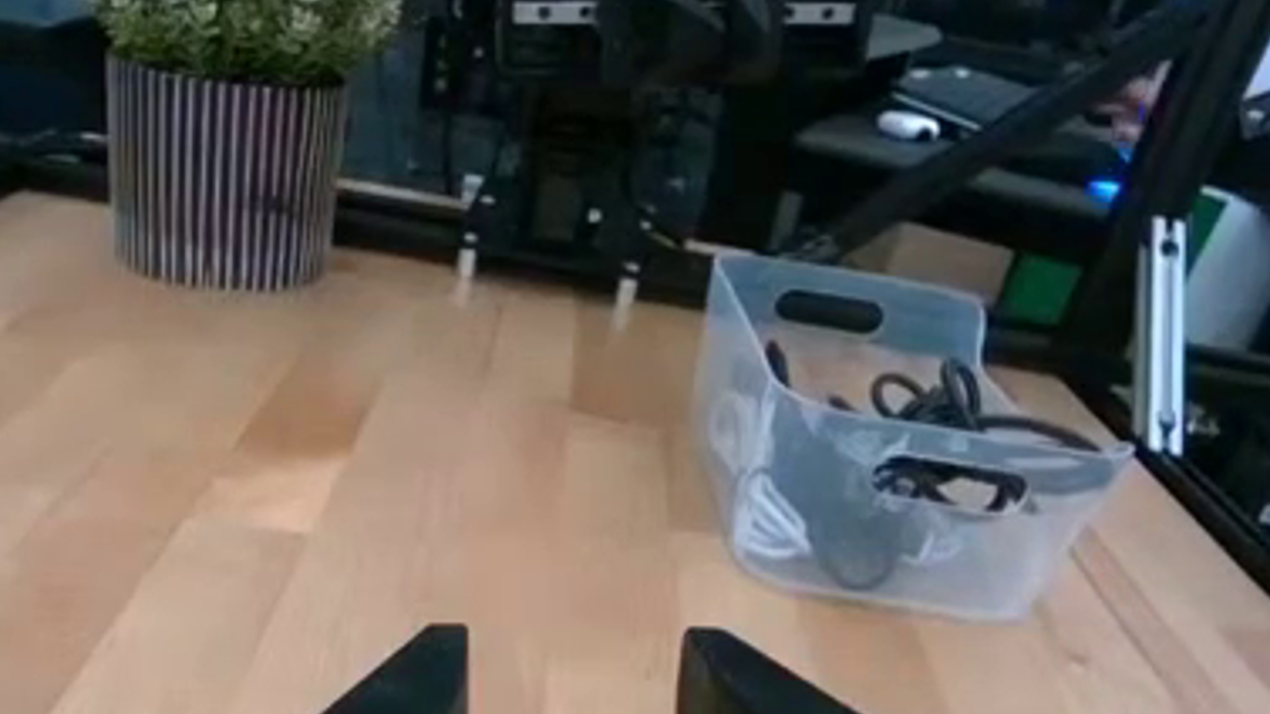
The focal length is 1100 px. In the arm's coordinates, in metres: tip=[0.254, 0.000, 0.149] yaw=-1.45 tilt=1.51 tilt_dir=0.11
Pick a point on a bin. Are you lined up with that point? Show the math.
Bin: at (904, 496)
Where the gripper would land if lowered vertically: below the image
Error right in the image ≈ 0.166 m
Error up in the image ≈ 0.279 m
Image right, in the arm's axes = (cos(yaw), sin(yaw)) = (cos(-1.45), sin(-1.45)) = (0.121, -0.993)
Image up, in the arm's axes = (-sin(yaw), cos(yaw)) = (0.993, 0.121)
Move = error right × image right + error up × image up = 0.166 × (0.121, -0.993) + 0.279 × (0.993, 0.121) = (0.297, -0.131) m
New position = tip + move = (0.254, 0.000) + (0.297, -0.131) = (0.551, -0.131) m
Distance to move = √(0.297² + (-0.131)²) = 0.325 m
Lined up (within 0.02 m)? 0.325 ≥ 0.02, so no
